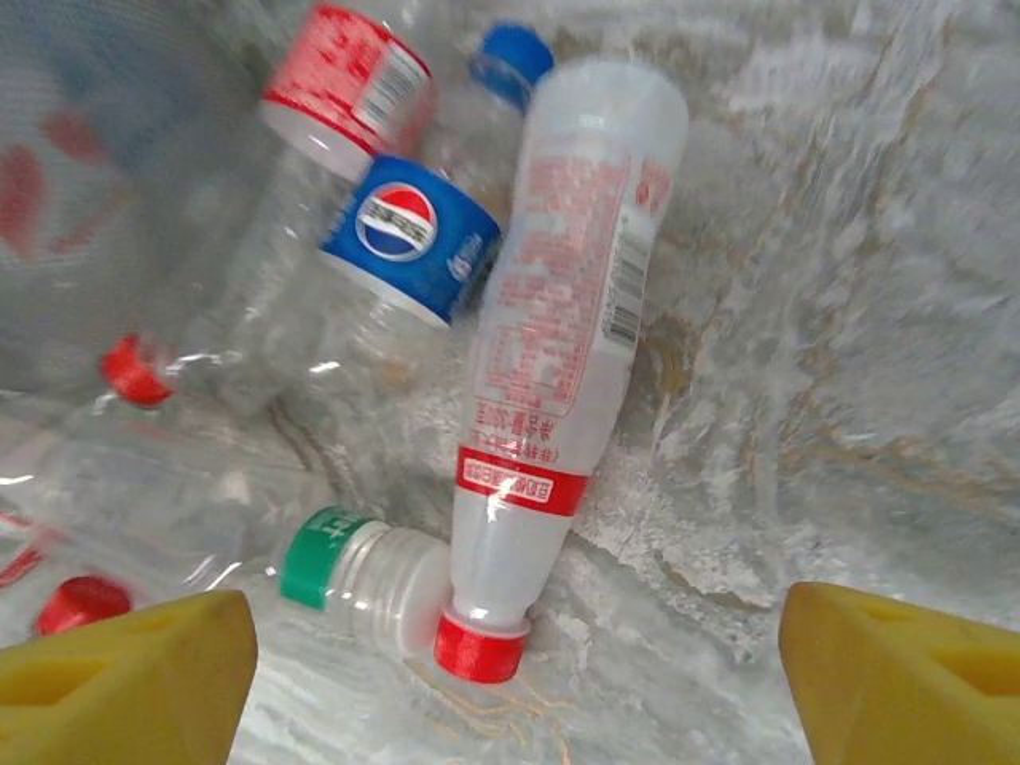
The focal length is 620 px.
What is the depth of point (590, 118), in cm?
19.0
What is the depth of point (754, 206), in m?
0.233
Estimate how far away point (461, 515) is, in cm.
20.2
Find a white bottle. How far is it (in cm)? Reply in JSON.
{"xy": [550, 367], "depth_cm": 19.2}
